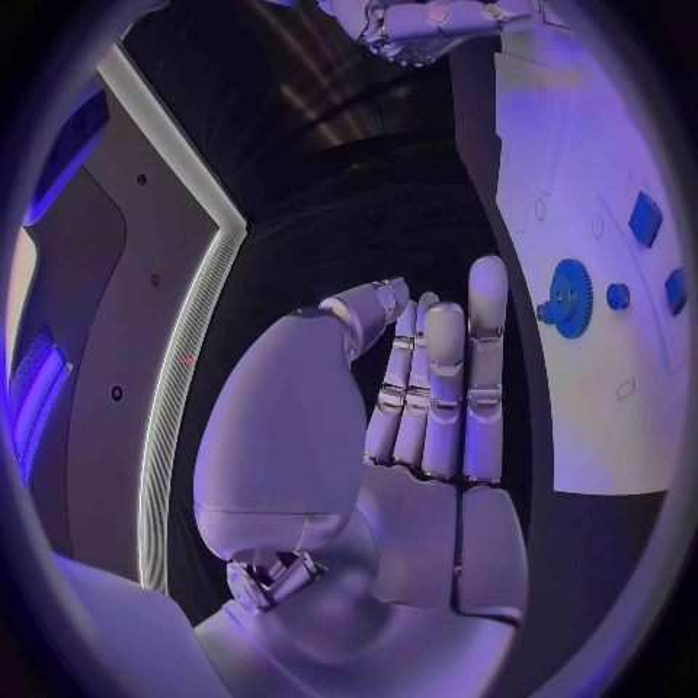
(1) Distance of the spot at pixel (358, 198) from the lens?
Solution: 41.6 inches
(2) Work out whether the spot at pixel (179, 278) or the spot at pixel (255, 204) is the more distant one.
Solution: the spot at pixel (255, 204)
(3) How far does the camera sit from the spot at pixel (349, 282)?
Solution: 36.2 inches
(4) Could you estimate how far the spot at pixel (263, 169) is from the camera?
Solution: 43.8 inches
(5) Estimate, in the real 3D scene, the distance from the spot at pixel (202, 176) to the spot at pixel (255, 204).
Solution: 18.4 inches
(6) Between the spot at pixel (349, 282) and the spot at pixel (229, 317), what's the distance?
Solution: 34.6 inches
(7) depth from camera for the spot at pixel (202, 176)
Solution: 39.8 inches
